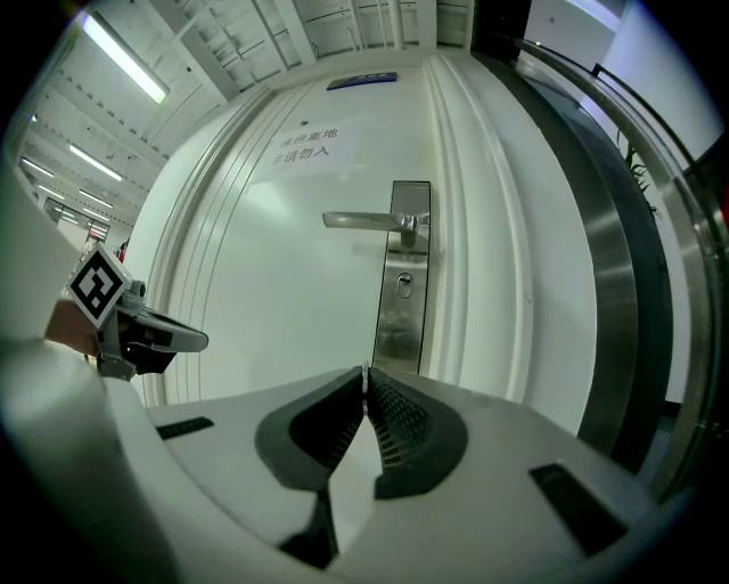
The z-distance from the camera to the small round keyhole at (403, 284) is 0.255 metres.
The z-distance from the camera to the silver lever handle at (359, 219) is 0.224 metres.
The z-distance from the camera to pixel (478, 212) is 0.220 metres.
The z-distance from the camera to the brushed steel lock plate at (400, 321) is 0.247 metres.
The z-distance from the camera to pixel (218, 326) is 0.324 metres.
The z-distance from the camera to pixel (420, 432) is 0.058 metres.
